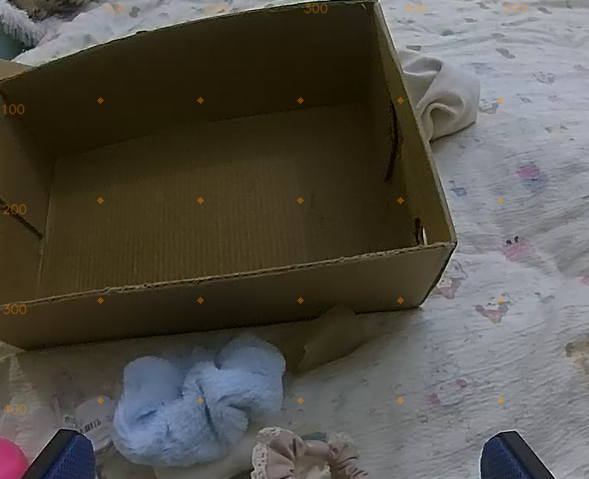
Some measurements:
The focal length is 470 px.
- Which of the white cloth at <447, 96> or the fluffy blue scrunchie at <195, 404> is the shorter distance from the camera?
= fluffy blue scrunchie
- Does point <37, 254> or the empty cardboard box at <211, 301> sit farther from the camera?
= point <37, 254>
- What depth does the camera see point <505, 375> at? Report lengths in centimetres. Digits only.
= 21.8
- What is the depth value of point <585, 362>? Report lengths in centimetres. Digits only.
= 21.4
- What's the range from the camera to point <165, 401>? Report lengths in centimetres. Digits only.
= 20.2
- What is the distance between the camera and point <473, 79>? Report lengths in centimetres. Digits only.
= 38.0
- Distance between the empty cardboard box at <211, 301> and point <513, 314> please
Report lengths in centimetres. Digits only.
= 17.3
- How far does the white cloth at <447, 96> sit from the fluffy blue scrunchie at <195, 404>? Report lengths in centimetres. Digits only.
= 30.4
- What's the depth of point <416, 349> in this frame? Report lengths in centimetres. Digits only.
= 24.5
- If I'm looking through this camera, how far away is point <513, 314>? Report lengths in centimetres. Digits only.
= 25.4
